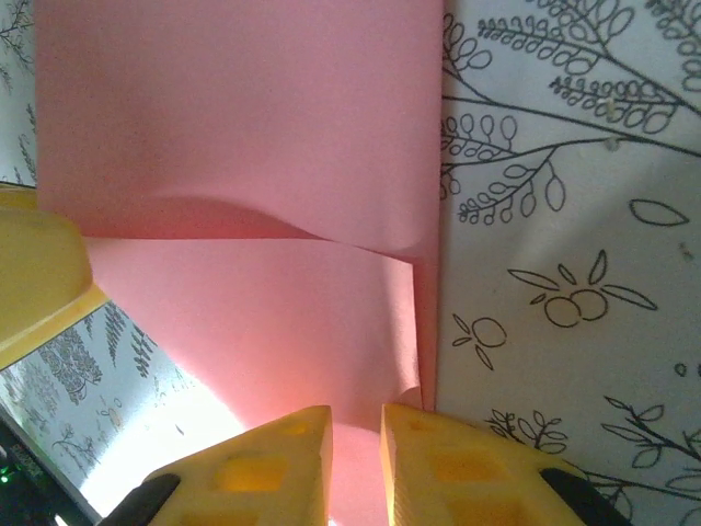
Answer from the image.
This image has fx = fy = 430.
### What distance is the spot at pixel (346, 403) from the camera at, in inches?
Its depth is about 3.7in.

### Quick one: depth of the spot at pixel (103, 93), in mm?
Estimated at 105mm.

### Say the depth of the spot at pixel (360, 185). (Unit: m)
Depth: 0.076m.

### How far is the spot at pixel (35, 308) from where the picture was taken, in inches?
Roughly 2.8in from the viewpoint.

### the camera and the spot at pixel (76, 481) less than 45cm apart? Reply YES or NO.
YES

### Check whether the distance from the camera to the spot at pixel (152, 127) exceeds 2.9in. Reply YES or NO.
YES

